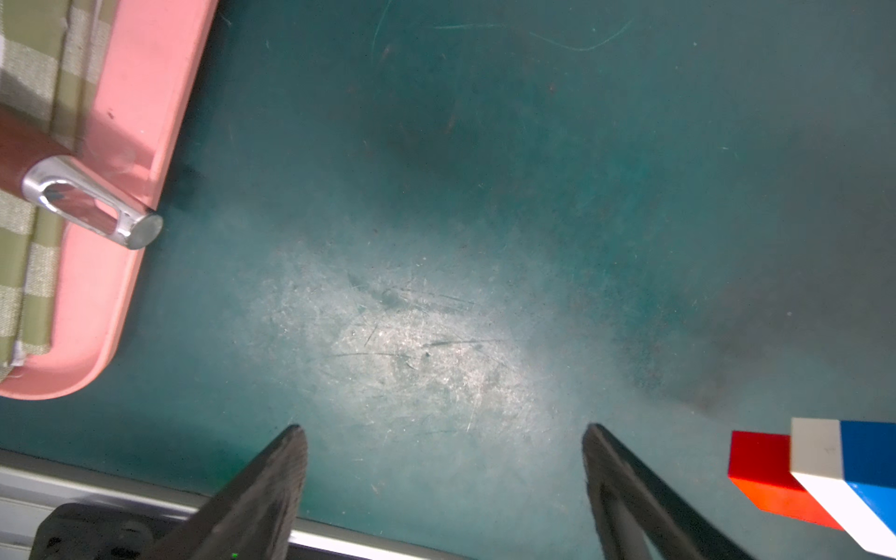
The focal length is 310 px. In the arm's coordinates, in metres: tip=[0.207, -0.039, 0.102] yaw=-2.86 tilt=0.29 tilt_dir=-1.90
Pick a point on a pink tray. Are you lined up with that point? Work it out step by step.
Pink tray: pixel (160, 30)
Where the gripper would land: (417, 327)
Gap right in the image ≈ -0.105 m
Gap up in the image ≈ 0.134 m
Image right, in the arm's axes = (cos(yaw), sin(yaw)) = (cos(-2.86), sin(-2.86)) = (-0.961, -0.278)
Image up, in the arm's axes = (-sin(yaw), cos(yaw)) = (0.278, -0.961)
Move = gap right * image right + gap up * image up = -0.105 * (-0.961, -0.278) + 0.134 * (0.278, -0.961) = (0.138, -0.100) m
Goal = tip + move = (0.207, -0.039) + (0.138, -0.100) = (0.345, -0.139) m
Length of the move = sqrt(0.138^2 + (-0.100)^2) = 0.170 m
Lined up (within 0.02 m)? 0.170 >= 0.02, so no
